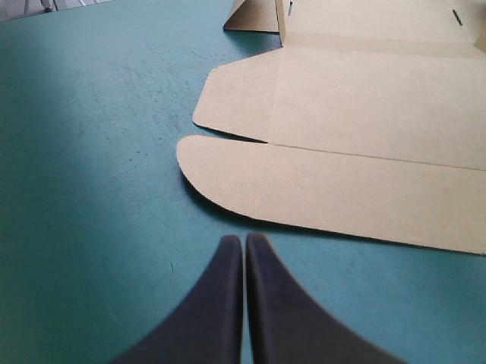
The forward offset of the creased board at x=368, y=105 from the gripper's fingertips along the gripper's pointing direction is 36 cm.
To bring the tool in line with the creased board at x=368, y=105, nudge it right.
